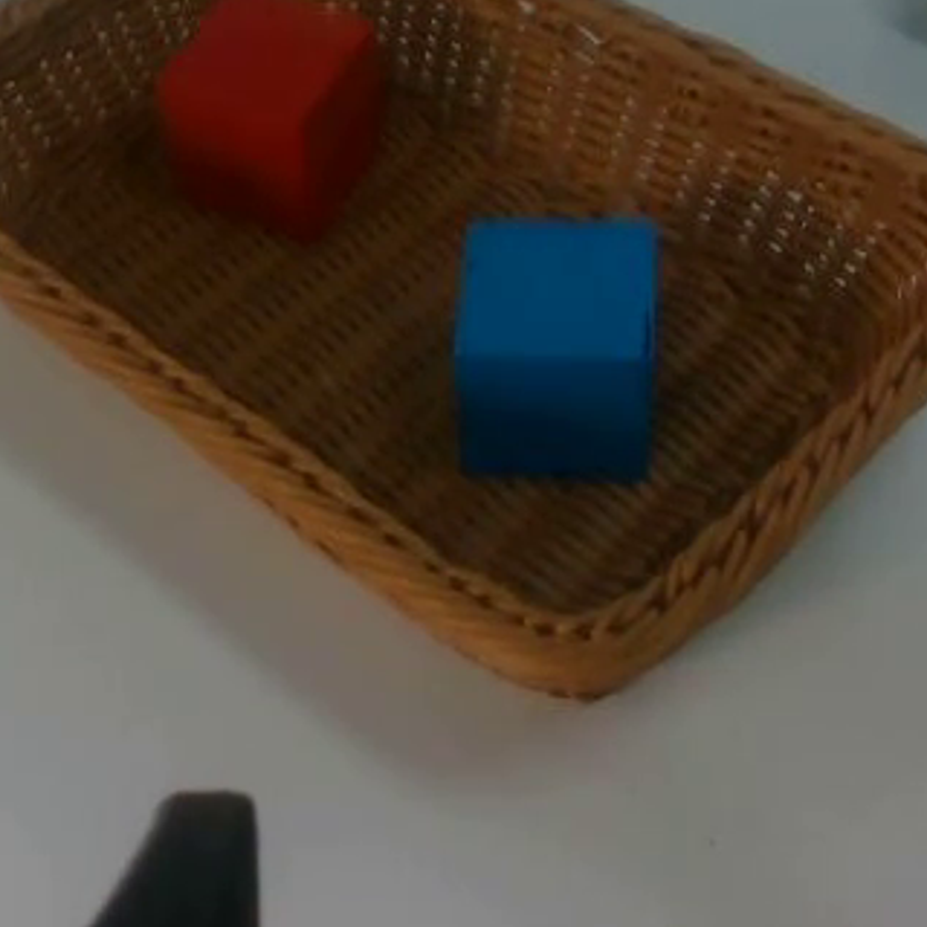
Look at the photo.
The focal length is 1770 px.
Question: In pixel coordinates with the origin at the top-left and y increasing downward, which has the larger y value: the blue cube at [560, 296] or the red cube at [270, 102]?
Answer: the blue cube

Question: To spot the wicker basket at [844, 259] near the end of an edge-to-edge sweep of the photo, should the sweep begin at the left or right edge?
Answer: left

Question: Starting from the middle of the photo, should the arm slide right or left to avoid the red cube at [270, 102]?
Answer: right

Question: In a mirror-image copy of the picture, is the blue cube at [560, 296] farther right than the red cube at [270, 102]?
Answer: no

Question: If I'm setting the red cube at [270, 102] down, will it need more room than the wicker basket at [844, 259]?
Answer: no

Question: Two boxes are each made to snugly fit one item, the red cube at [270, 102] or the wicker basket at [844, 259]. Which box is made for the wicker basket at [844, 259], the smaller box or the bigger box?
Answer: the bigger box

